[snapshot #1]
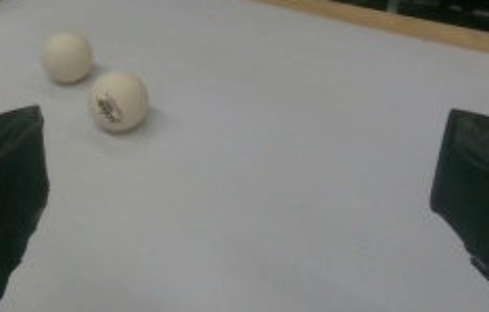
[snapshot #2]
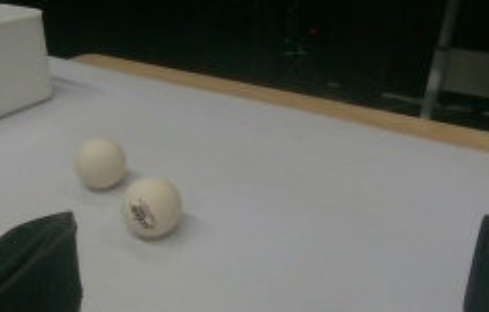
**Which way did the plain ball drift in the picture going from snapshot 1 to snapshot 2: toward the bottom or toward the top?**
Toward the bottom.

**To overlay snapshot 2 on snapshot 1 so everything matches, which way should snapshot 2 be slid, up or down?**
Up.

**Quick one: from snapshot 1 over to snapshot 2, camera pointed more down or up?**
Up.

